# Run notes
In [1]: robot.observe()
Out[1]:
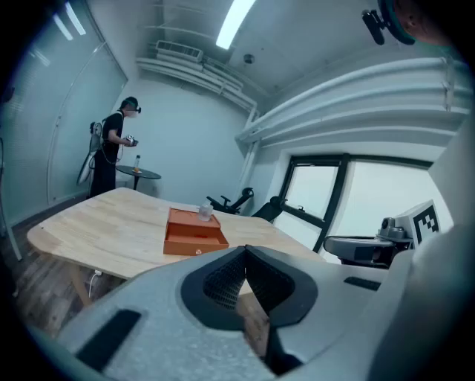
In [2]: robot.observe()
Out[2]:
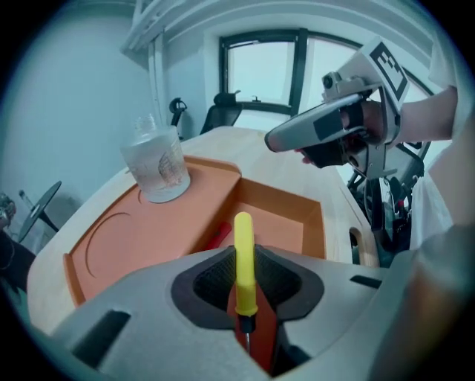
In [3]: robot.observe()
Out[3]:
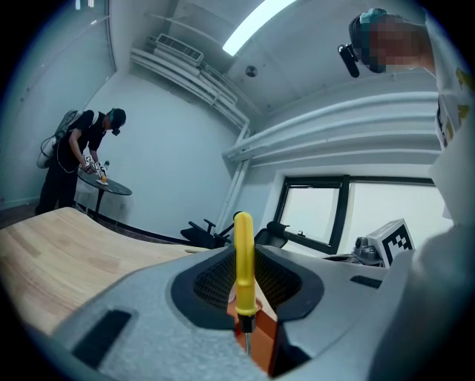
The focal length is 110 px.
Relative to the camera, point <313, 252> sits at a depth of 111 cm.
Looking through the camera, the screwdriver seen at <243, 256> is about 10 cm away.
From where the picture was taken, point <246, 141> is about 163 cm away.
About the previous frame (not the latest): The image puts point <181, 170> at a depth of 12 cm.
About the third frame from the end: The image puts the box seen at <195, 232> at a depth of 47 cm.
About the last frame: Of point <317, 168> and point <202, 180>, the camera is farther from point <202, 180>.
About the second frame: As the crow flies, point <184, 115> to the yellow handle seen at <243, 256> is 177 cm.
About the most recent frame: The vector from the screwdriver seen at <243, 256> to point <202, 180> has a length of 216 cm.
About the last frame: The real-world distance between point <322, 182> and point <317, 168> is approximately 23 cm.
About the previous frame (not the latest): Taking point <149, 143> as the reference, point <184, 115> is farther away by 119 cm.
